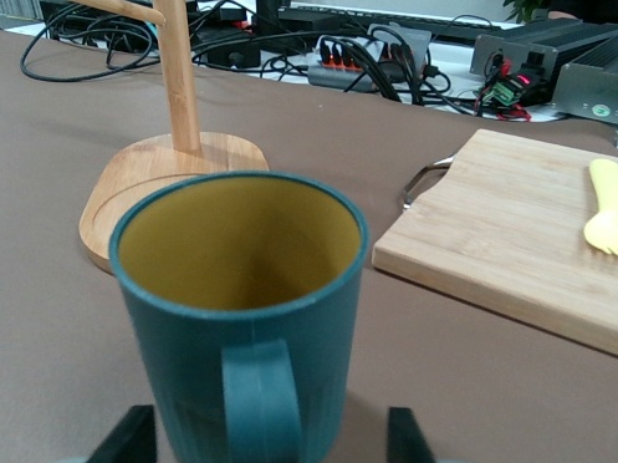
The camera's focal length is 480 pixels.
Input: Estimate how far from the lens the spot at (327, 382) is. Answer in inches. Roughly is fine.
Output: That's 6in.
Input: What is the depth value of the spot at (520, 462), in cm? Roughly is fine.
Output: Looks like 19cm.
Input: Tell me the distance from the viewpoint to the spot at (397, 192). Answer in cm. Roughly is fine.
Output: The camera is 39cm from the spot at (397, 192).
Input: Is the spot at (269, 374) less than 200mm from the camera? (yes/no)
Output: yes
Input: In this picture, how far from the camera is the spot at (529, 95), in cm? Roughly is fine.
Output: The spot at (529, 95) sits about 61cm away.
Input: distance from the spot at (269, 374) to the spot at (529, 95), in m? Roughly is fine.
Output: Somewhere around 0.60m.
